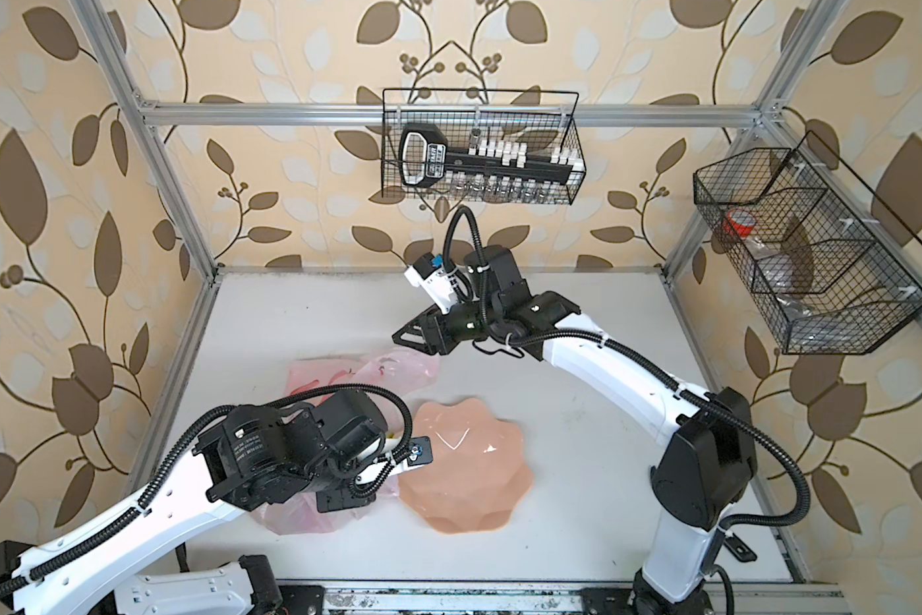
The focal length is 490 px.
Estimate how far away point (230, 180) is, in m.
1.07
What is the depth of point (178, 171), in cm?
105.0
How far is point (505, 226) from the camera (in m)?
1.17
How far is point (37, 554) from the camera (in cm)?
41.2
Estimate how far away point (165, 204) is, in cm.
107.7
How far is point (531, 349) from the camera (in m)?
0.61
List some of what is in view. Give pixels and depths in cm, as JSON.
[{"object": "aluminium frame post", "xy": [162, 155], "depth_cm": 100.6}, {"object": "black socket set holder", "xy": [426, 159], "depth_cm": 85.7}]
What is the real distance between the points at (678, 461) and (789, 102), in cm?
80.1
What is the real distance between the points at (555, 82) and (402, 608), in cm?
94.9
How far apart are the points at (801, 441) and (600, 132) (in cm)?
67.7
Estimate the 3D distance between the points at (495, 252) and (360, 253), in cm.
61.9
